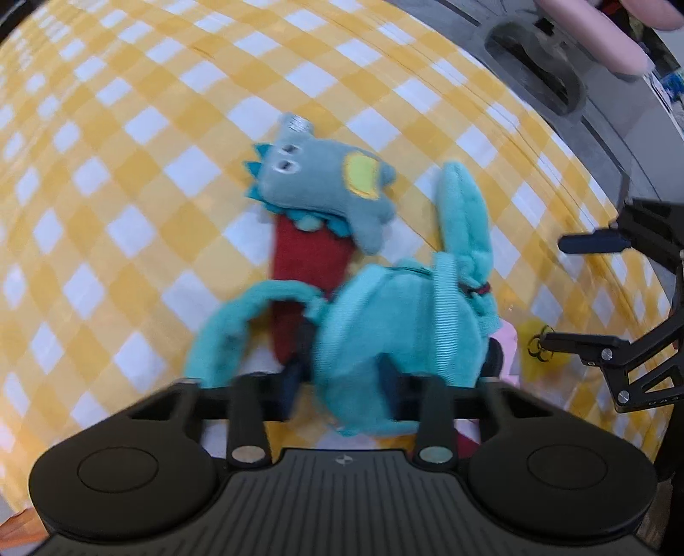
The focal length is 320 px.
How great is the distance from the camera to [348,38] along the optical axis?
0.212m

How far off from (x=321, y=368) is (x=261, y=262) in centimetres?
7.3

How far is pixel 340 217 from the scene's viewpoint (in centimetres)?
16.6

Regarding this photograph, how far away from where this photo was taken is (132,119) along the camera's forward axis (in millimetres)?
173

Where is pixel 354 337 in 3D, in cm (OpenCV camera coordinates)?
(0.4, 2.2, 14.1)

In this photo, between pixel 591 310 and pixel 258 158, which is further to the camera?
pixel 591 310

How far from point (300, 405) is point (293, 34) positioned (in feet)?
0.917

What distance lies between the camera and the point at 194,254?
0.561 ft

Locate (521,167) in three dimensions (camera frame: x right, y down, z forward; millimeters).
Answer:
(145, -98, 221)

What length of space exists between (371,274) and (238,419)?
9.1cm

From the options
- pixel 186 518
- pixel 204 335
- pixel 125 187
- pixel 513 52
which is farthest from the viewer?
pixel 513 52

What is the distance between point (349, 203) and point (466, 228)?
0.072 m

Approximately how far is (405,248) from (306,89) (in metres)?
0.135

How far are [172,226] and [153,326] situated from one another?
6.0 cm

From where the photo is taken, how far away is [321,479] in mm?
52

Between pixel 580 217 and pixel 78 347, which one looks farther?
pixel 580 217

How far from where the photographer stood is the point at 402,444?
0.178 m

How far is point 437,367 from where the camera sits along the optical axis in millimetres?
138

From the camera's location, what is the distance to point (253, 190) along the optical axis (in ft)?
0.530

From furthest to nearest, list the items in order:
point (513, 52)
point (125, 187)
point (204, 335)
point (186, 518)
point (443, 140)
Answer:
1. point (513, 52)
2. point (443, 140)
3. point (125, 187)
4. point (204, 335)
5. point (186, 518)

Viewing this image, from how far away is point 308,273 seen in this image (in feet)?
0.549

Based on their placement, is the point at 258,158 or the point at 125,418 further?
the point at 258,158

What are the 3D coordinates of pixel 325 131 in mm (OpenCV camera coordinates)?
(-12, -103, 195)
